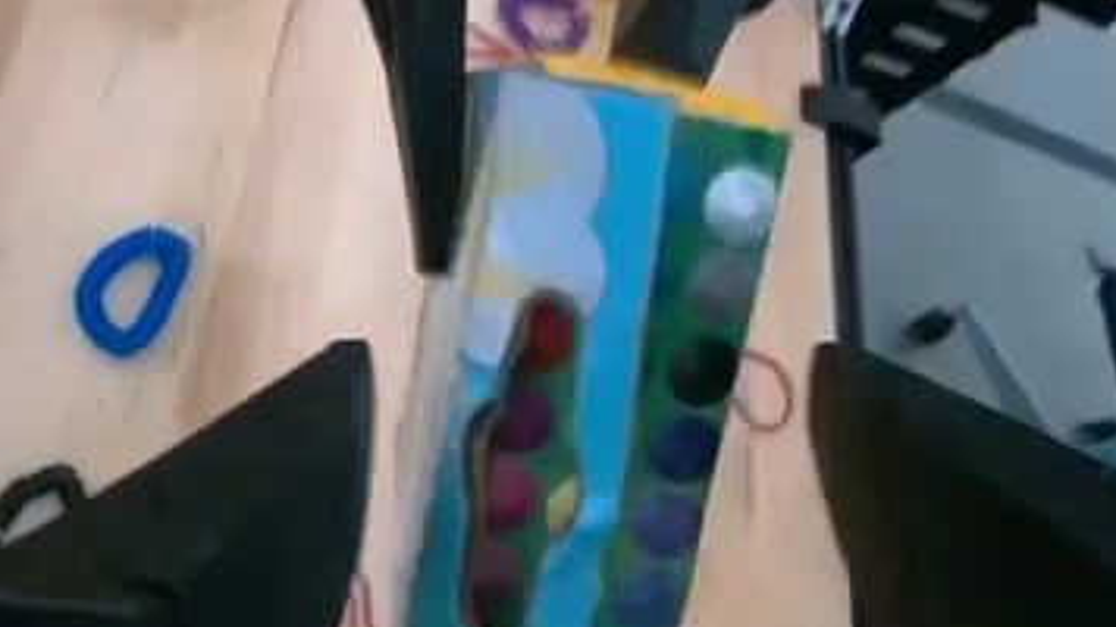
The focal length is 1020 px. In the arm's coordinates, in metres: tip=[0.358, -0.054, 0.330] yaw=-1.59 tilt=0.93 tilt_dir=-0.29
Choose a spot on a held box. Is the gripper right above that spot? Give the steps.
Held box: at (575, 427)
Spot straight below the gripper: (600, 397)
Offset right in the picture ≈ -0.006 m
Offset up in the picture ≈ -0.005 m
Picture right, in the arm's axes = (cos(yaw), sin(yaw)) = (cos(-1.59), sin(-1.59)) = (-0.019, -1.000)
Picture up, in the arm's axes = (-sin(yaw), cos(yaw)) = (1.000, -0.019)
Move = offset right * picture right + offset up * picture up = -0.006 * (-0.019, -1.000) + (-0.005) * (1.000, -0.019) = (-0.005, 0.006) m
Goal = tip + move = (0.358, -0.054) + (-0.005, 0.006) = (0.353, -0.048) m
Length of the move = sqrt((-0.005)^2 + 0.006^2) = 0.008 m
Lined up (within 0.02 m)? 0.008 < 0.02, so yes
